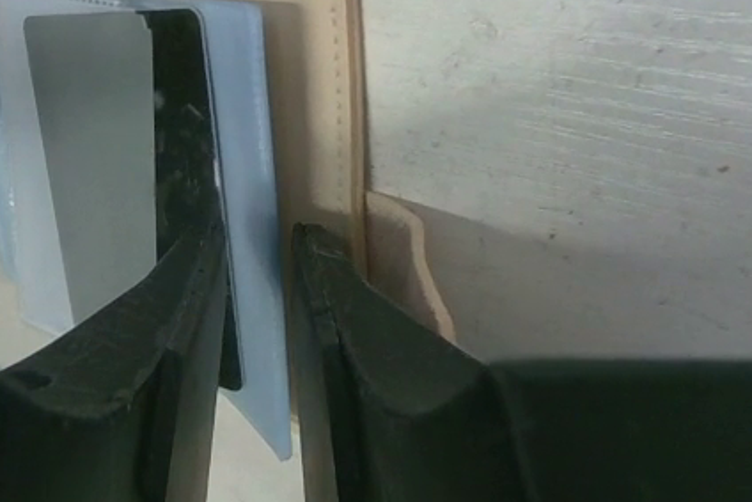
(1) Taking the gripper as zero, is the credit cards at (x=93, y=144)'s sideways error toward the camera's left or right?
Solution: Left
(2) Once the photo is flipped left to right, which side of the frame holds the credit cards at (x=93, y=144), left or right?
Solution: Right
